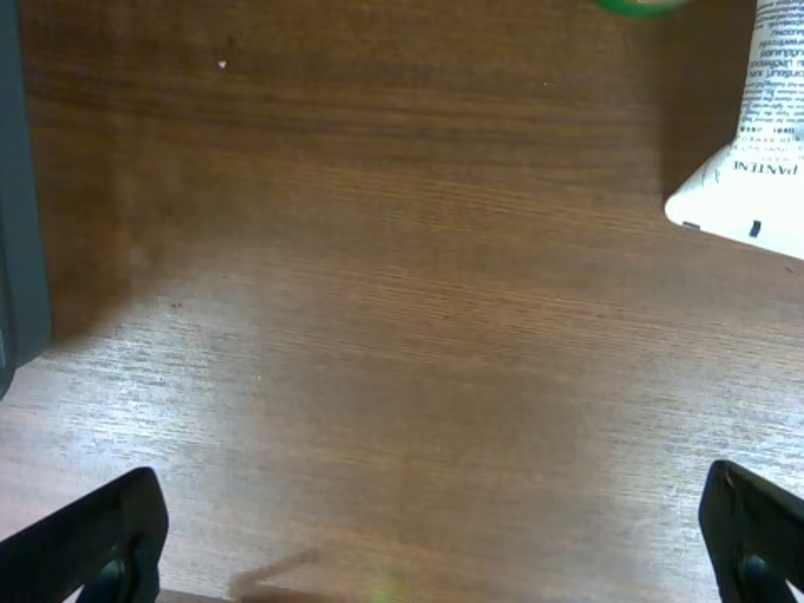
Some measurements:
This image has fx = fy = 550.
What depth would a depth sensor at the camera report for the tube at (773, 195)?
(A) 0.336 m
(B) 0.204 m
-> (B) 0.204 m
What would it take, sideways and vertically, for the arm to point at the tube at (773, 195)?
(A) right 0.128 m, up 0.019 m
(B) left 0.128 m, up 0.019 m
-> (A) right 0.128 m, up 0.019 m
